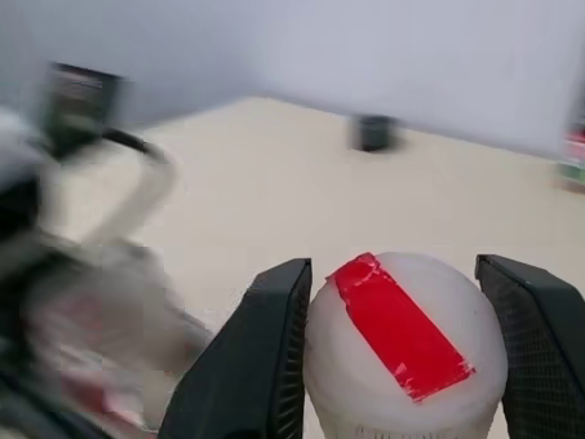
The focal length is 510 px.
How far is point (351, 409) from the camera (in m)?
0.076
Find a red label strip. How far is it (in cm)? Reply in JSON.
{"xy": [411, 347], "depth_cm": 7.6}
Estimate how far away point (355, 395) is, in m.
0.076
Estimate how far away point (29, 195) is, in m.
0.172
